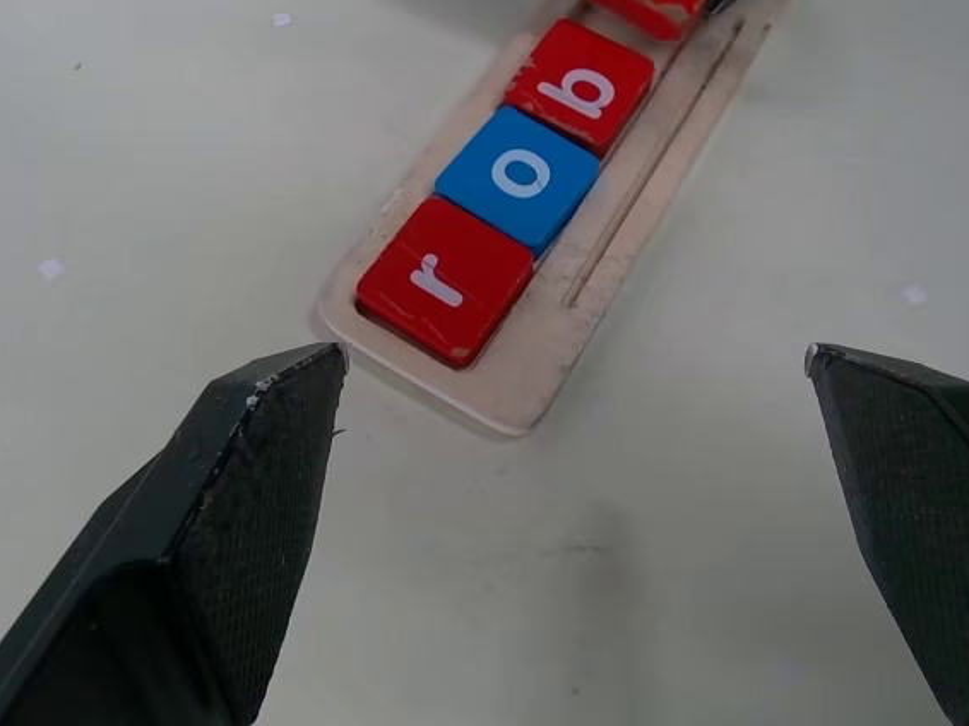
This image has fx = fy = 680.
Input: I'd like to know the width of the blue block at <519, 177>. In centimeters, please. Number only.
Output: 3.1
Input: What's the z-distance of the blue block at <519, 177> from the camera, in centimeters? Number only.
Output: 16.2
